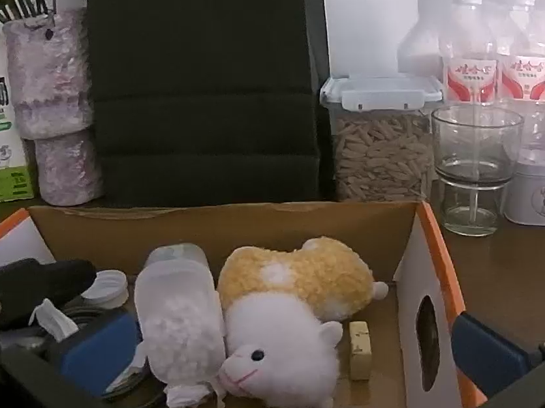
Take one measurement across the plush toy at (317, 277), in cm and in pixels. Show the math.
True size: about 10.9 cm
Endpoints: (221, 269), (385, 284)
Size in the image = sqrt((385 - 221)^2 + (284 - 269)^2) = 165 px
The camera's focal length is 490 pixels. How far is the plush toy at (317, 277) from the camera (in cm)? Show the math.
Distance from the camera = focal length * true size / size in the image = 490 * 10.9 / 165 = 32.4 cm
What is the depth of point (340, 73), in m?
0.56
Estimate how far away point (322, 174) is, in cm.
50.7
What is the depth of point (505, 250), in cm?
40.1
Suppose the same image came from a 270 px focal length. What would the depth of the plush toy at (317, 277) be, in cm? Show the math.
Distance from the camera = focal length * true size / size in the image = 270 * 10.9 / 165 = 17.8 cm
